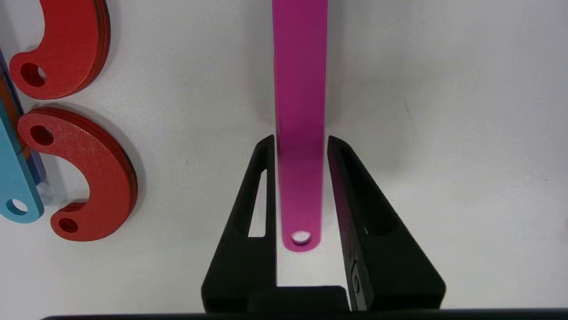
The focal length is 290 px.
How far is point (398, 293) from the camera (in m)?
0.064
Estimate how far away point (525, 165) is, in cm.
13.6
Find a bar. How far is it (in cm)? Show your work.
Location: (300, 89)
Endpoints: (276, 126), (324, 126)
Size in pixels = 324 − 276 = 48 px
Real size ≈ 1.9 cm
Depth = focal length × real size / size in pixels = 290 × 1.9 / 48 = 11.5 cm
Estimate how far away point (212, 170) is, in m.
0.142
